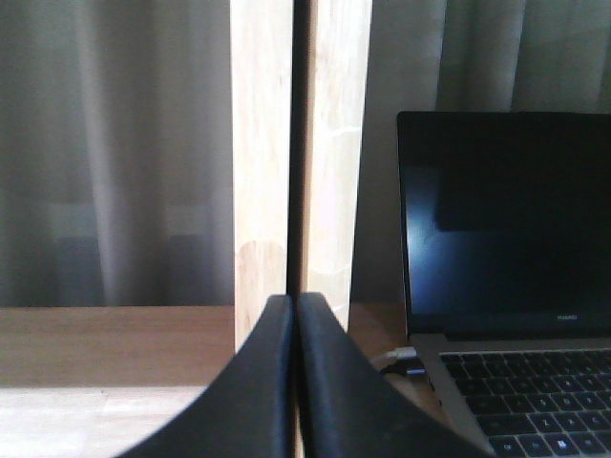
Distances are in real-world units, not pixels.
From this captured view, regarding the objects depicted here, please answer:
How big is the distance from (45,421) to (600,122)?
57.1cm

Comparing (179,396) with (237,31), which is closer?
(237,31)

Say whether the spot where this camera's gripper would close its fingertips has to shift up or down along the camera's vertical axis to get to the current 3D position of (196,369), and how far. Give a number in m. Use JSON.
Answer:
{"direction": "down", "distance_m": 0.110}

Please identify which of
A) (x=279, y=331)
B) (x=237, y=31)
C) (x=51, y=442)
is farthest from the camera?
(x=51, y=442)

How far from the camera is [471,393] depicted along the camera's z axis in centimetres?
34.4

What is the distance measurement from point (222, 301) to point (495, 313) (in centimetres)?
29.9

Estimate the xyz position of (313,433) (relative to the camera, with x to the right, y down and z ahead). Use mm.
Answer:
(3, 32, 67)

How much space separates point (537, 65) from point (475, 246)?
0.249 m

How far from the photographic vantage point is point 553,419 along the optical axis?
0.320m

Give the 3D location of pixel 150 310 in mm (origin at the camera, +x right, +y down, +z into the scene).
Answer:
(-152, 110, 502)

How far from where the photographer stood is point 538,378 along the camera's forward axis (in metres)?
0.360

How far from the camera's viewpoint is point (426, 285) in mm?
424

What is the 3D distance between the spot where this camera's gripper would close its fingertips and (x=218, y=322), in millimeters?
378

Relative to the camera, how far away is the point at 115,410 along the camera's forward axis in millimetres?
361

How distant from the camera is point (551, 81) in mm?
543

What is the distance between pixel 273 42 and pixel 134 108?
0.372m

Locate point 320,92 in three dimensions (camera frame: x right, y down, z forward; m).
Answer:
(0.010, -0.045, 0.183)

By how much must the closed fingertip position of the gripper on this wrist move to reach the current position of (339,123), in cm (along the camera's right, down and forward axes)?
(1.8, -6.3, 6.7)

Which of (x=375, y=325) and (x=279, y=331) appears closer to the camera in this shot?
(x=279, y=331)

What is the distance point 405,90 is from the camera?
51.3 centimetres

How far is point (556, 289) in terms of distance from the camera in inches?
17.32

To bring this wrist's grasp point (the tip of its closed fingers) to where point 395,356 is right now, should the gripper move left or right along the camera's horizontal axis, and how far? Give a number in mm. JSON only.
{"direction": "right", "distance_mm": 84}

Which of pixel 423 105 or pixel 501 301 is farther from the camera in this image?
pixel 423 105

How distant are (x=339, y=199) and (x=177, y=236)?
39.1 cm

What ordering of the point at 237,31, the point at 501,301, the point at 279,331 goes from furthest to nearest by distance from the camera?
the point at 501,301 > the point at 237,31 > the point at 279,331

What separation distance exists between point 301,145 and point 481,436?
0.237 meters

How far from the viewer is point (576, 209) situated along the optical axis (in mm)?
462
